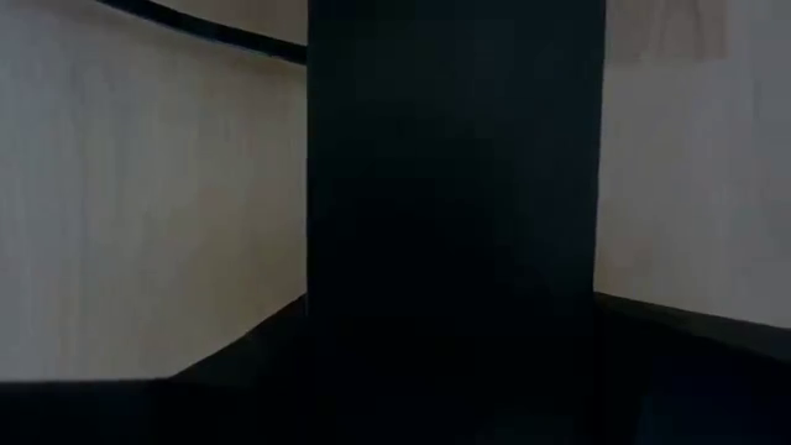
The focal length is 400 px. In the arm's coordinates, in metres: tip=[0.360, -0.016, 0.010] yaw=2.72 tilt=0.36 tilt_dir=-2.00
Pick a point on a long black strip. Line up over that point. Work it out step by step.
Long black strip: pixel (202, 29)
Going straight down, the gripper lands at: (435, 296)
Error right in the image: about -0.068 m
Error up in the image: about 0.078 m
Image right, in the arm's axes = (cos(yaw), sin(yaw)) = (cos(2.72), sin(2.72)) = (-0.912, 0.409)
Image up, in the arm's axes = (-sin(yaw), cos(yaw)) = (-0.409, -0.912)
Move = error right * image right + error up * image up = -0.068 * (-0.912, 0.409) + 0.078 * (-0.409, -0.912) = (0.030, -0.099) m
New position = tip + move = (0.360, -0.016) + (0.030, -0.099) = (0.390, -0.115) m
Distance to move = sqrt(0.030^2 + (-0.099)^2) = 0.103 m
Already lined up (within 0.02 m)? 0.103 >= 0.02, so no
